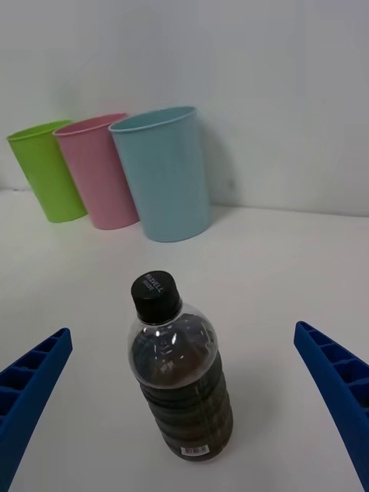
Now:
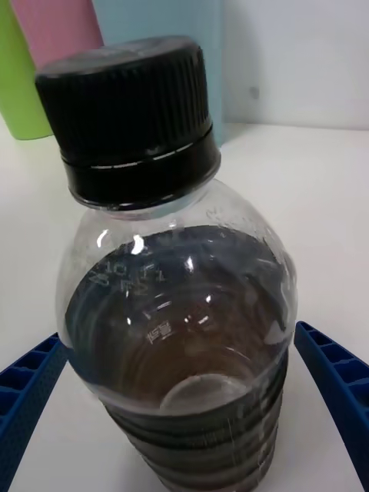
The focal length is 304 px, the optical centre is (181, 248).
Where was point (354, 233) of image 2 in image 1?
[293, 296]
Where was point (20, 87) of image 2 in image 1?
[56, 185]
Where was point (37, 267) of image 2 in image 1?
[81, 328]
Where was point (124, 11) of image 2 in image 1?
[136, 153]
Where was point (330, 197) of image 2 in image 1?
[281, 268]
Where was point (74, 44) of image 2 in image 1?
[99, 163]
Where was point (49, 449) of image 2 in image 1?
[104, 440]
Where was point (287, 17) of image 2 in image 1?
[247, 140]
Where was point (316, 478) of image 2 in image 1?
[253, 444]
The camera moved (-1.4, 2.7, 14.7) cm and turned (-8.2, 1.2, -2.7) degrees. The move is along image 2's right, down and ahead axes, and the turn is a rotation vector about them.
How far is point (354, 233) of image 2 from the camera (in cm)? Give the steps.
In image 1: (293, 296)
Lens distortion: small
Without the rotation = (293, 296) rotated by (8.2, -1.2, 2.7) degrees = (283, 257)
Parallax in x = 283 - 354 = -71 px
Pixels from centre = 283 - 181 = 102 px
Depth = (focal length * move right - pixels from centre * move ahead) / parallax = (304 * (-1.4) - 102 * 14.7) / (-71) = (-425.6 - 1499.4) / (-71) = -1925 / (-71) = 27.1 cm
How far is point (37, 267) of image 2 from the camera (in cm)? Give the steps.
In image 1: (81, 328)
Lens distortion: small
Without the rotation = (81, 328) rotated by (8.2, -1.2, 2.7) degrees = (74, 278)
Parallax in x = 74 - 37 = 37 px
Pixels from centre = 74 - 181 = -107 px
Depth = (focal length * move right - pixels from centre * move ahead) / parallax = (304 * (-1.4) - (-107) * 14.7) / 37 = (-425.6 - (-1572.9)) / 37 = 1147.3 / 37 = 31.0 cm
